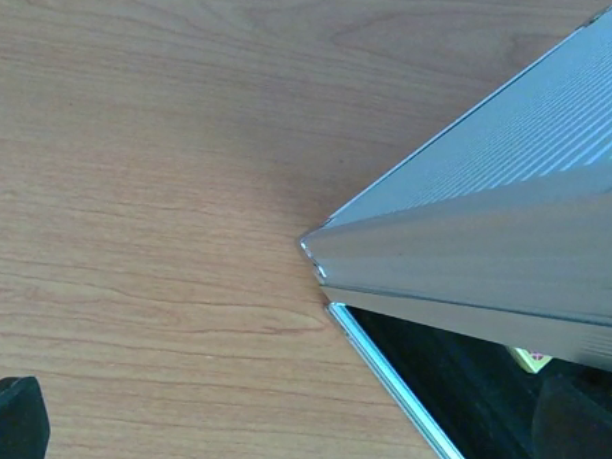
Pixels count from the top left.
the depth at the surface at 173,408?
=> ~25.6 cm.
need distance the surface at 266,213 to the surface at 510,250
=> ~19.7 cm.
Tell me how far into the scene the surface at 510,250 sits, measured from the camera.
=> ~9.5 cm.
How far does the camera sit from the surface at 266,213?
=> ~28.3 cm.
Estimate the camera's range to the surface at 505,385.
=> ~26.1 cm.
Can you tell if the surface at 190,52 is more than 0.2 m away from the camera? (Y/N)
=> Y.
